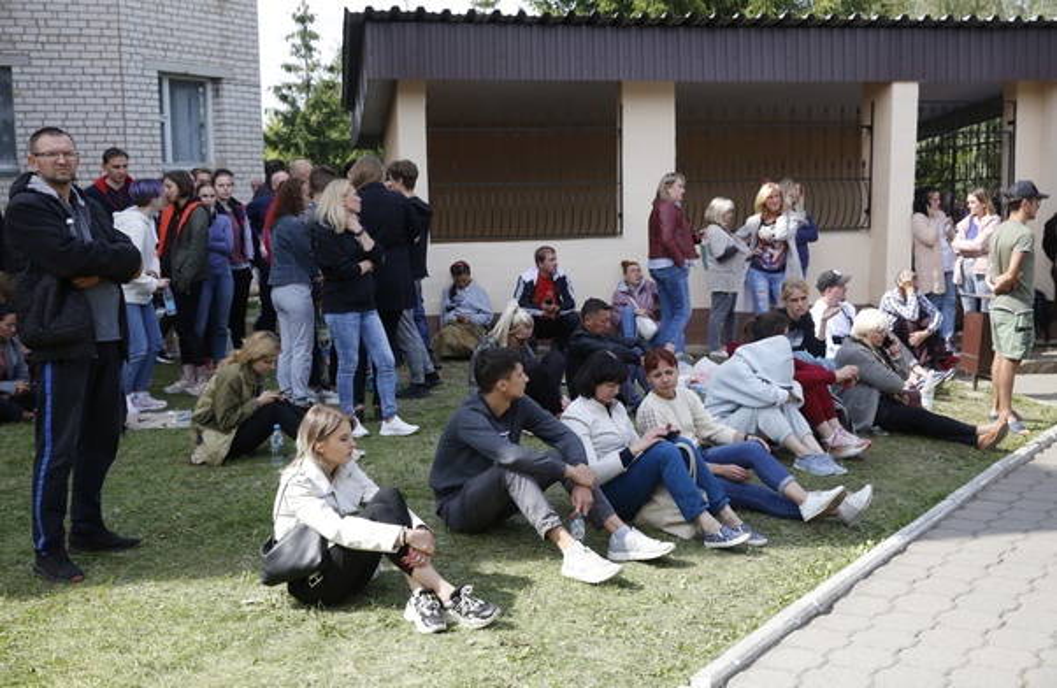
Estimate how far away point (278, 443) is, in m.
7.926
